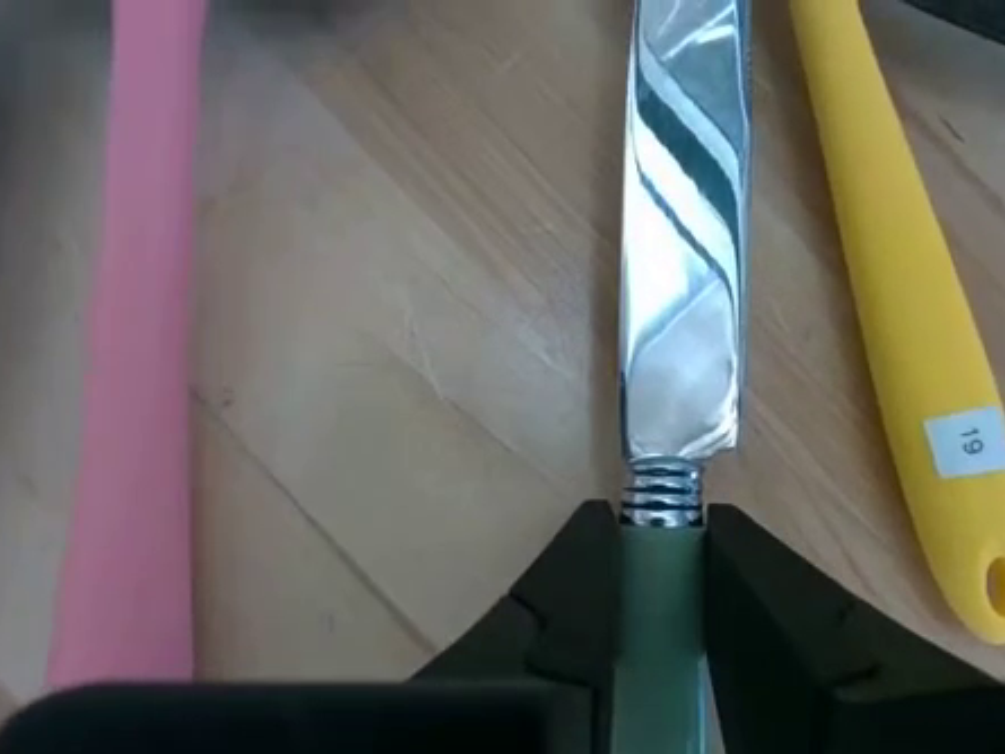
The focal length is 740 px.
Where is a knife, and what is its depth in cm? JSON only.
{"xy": [680, 272], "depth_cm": 10.3}
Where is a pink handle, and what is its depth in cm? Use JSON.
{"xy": [127, 339], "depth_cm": 9.7}
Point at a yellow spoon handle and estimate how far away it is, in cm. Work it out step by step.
Position in the image: (904, 296)
Edge pixels: (859, 334), (967, 302)
Apparent span = sqrt((967 - 859)**2 + (334 - 302)**2) = 113 px
Physical span ~ 1.7 cm
Distance from the camera = focal length * physical span / apparent span = 740 * 1.7 / 113 = 11.1 cm
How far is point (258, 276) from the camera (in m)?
0.109
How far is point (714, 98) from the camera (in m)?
0.105
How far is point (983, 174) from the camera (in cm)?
13.1
